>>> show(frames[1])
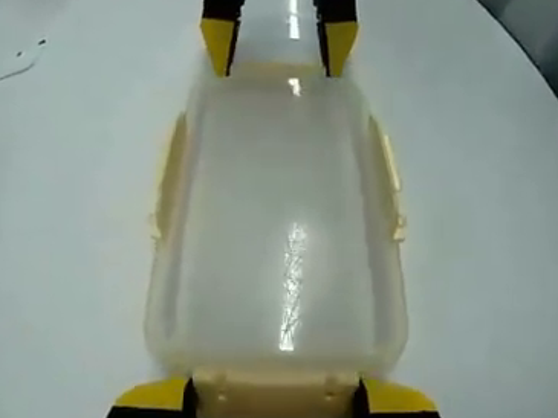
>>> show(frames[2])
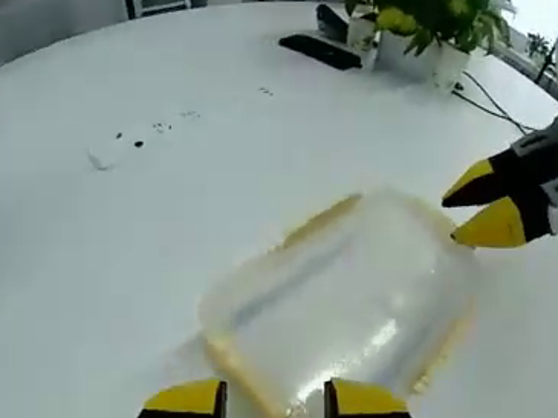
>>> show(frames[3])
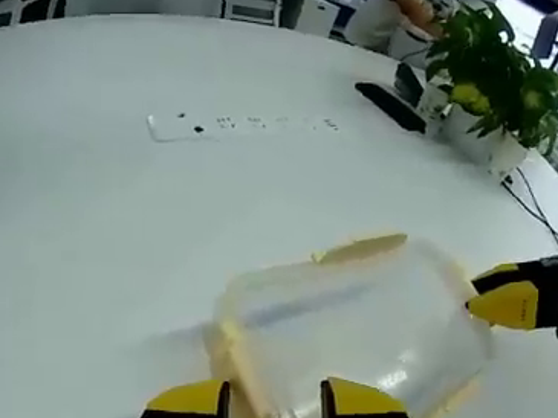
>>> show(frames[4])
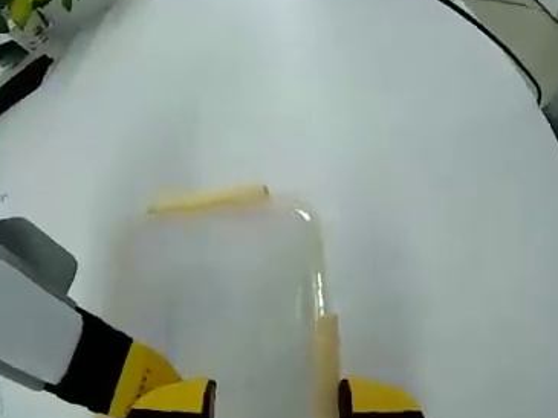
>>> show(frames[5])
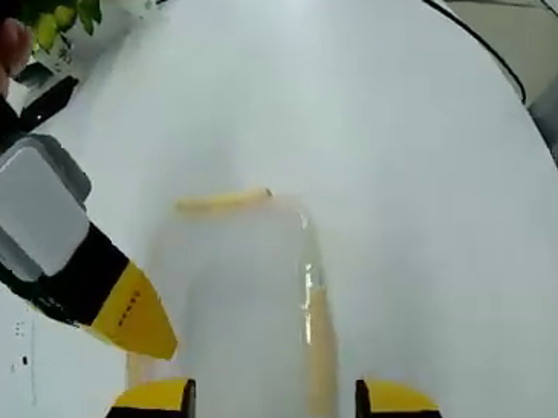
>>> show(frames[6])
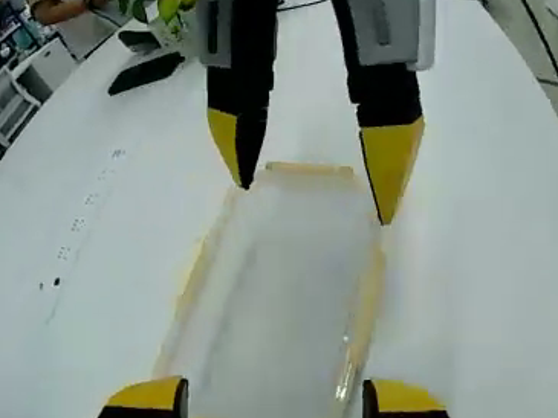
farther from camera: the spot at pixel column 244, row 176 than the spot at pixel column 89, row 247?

no

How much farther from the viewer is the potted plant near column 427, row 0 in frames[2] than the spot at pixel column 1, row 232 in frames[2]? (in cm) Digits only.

23.1

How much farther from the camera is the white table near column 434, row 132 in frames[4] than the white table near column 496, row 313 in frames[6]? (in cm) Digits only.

3.5

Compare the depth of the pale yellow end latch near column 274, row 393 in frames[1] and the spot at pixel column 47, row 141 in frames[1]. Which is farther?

spot at pixel column 47, row 141 in frames[1]

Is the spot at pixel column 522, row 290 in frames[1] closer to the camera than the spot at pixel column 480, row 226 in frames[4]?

yes

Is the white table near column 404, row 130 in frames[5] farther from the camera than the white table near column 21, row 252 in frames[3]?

yes

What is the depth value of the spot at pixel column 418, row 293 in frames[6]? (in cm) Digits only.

21.8

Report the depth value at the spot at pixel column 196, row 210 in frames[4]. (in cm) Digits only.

23.1

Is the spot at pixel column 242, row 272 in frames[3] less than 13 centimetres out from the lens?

no

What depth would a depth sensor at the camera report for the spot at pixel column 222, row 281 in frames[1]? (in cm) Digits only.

13.7

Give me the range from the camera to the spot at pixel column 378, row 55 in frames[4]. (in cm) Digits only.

26.6

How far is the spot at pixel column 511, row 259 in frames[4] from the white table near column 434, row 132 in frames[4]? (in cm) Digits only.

11.2

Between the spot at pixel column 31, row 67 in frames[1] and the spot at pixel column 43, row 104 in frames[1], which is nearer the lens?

spot at pixel column 43, row 104 in frames[1]

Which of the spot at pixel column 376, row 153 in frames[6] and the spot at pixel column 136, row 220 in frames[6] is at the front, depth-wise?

spot at pixel column 376, row 153 in frames[6]

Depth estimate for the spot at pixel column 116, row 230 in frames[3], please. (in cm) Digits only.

22.5

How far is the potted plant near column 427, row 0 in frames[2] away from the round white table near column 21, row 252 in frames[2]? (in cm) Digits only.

69.5

